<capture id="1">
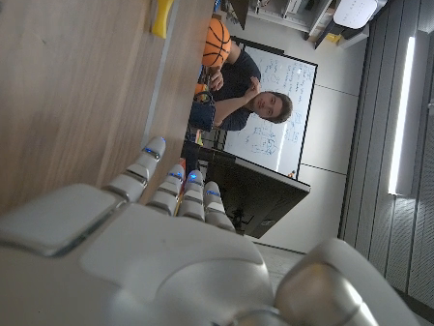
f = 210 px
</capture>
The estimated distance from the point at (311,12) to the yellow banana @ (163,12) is 2.44 metres.
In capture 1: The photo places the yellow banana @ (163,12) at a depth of 0.24 metres.
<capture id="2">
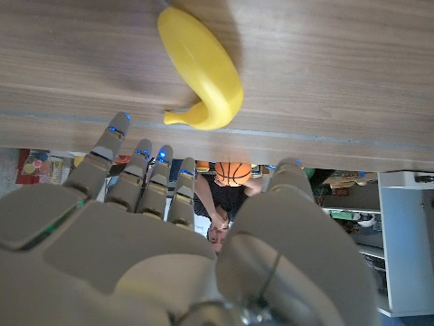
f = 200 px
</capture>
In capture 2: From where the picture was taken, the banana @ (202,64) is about 0.13 metres away.
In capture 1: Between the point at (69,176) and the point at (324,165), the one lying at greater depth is the point at (324,165).
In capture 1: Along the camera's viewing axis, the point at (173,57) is 0.35 metres out.
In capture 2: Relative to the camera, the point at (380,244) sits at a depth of 1.79 metres.
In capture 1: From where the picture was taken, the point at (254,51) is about 2.06 metres away.
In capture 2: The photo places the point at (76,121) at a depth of 0.31 metres.
